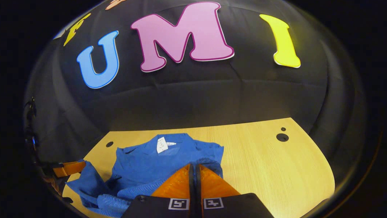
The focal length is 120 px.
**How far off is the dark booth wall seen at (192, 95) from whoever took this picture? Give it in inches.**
18.4 inches

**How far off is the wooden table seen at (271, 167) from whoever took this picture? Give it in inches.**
9.5 inches

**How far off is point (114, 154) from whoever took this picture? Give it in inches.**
16.9 inches

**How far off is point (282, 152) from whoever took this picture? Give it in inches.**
11.0 inches

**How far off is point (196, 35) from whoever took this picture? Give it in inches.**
13.0 inches

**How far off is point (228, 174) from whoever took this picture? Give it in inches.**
10.5 inches

